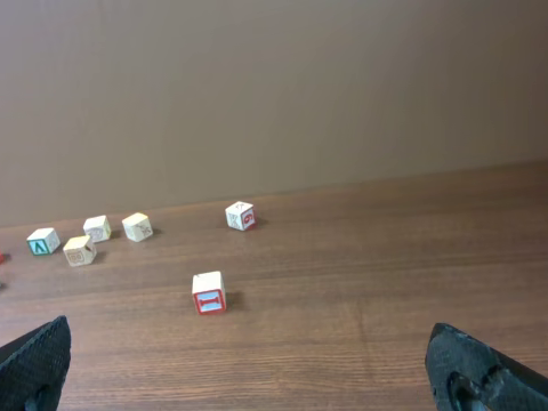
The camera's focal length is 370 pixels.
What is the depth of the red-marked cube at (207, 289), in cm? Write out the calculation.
Physical size ≈ 4.2 cm
Edge pixels: (205, 273), (212, 313)
Size in pixels = √((212 - 205)² + (313 - 273)²) = 41 px
Depth = focal length · physical size / size in pixels = 370 · 4.2 / 41 = 37.9 cm
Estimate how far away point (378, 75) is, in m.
0.555
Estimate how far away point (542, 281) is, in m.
0.356
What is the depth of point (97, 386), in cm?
32.1
